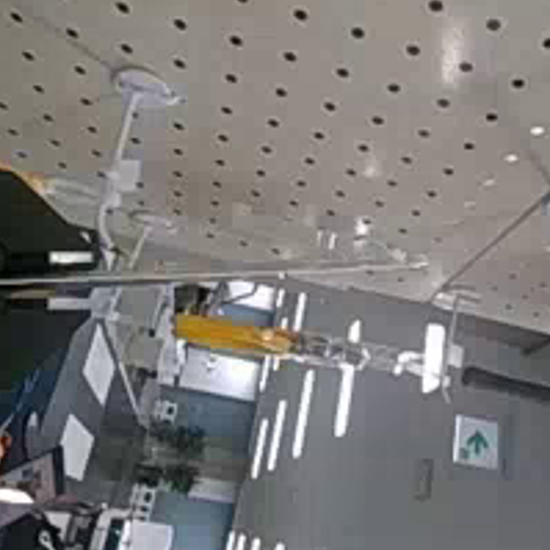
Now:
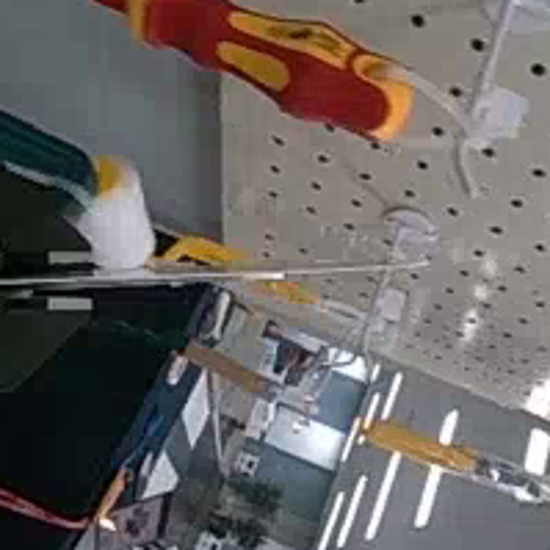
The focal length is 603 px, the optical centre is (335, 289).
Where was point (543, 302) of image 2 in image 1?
[311, 158]
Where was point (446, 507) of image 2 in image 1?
[358, 411]
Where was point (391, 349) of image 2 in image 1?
[197, 244]
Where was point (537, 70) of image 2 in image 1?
out of view
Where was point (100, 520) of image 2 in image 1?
out of view
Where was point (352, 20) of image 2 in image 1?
out of view
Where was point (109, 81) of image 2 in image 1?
out of view
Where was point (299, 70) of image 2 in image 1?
out of view
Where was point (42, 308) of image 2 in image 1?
on the gripper
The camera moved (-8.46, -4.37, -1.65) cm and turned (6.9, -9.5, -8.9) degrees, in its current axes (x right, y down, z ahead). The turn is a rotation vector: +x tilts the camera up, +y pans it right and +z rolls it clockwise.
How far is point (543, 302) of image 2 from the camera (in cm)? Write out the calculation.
In image 1: (311, 158)
Lens distortion: small
With the camera's turn undone = (311, 158) rotated by (-6.9, 9.5, 8.9) degrees = (425, 237)
Parallax in x = 425 - 543 = -118 px
Pixels from centre = 425 - 335 = 90 px
Depth = (focal length · move right - pixels from centre · move ahead) / parallax = (603 · (-8.46) - 90 · (-1.65)) / (-118) = (-5101.38 - (-148.5)) / (-118) = -4952.88 / (-118) = 42.0 cm
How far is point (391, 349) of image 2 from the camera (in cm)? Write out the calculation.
In image 1: (197, 244)
Lens distortion: small
With the camera's turn undone = (197, 244) rotated by (-6.9, 9.5, 8.9) degrees = (302, 304)
Parallax in x = 302 - 391 = -89 px
Pixels from centre = 302 - 335 = -33 px
Depth = (focal length · move right - pixels from centre · move ahead) / parallax = (603 · (-8.46) - (-33) · (-1.65)) / (-89) = (-5101.38 - 54.45) / (-89) = -5155.83 / (-89) = 57.9 cm
